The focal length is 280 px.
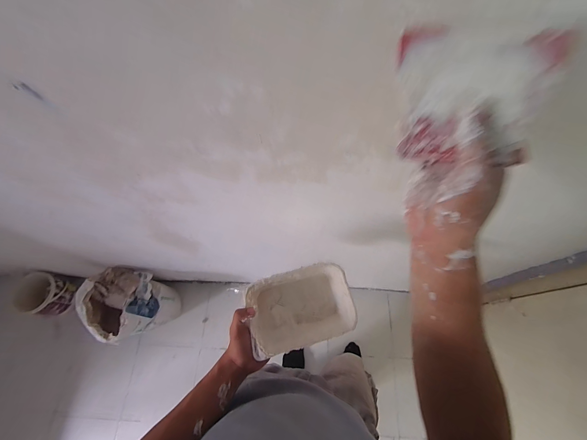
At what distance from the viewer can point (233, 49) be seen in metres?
0.262

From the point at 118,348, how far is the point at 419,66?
1617 millimetres

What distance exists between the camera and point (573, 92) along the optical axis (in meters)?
0.642

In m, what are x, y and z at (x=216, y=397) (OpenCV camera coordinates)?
(-0.120, 0.278, 0.434)

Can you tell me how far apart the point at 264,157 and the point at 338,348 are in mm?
1129

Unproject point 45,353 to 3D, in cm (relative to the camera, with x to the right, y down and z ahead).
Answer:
(-123.1, 66.1, 137.3)

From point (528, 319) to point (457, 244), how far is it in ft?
3.004

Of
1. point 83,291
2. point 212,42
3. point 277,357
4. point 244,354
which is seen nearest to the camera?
point 212,42

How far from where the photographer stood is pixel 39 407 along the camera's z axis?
4.429ft

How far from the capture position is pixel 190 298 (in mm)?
1412

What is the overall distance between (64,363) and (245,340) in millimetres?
1509

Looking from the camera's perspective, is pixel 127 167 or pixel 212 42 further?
pixel 127 167

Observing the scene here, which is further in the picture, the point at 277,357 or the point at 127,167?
the point at 277,357

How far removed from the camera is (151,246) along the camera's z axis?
967 millimetres

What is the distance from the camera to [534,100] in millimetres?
226

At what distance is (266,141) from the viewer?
0.385m

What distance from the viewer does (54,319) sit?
135.1cm

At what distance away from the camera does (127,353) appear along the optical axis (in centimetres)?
130.9

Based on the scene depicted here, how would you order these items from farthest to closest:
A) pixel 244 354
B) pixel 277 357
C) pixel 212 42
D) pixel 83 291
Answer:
pixel 277 357 → pixel 83 291 → pixel 244 354 → pixel 212 42

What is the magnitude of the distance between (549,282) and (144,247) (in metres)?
1.281

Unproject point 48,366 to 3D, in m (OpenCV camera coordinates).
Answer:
(-1.216, 0.728, 1.375)

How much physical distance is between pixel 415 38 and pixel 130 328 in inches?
46.91
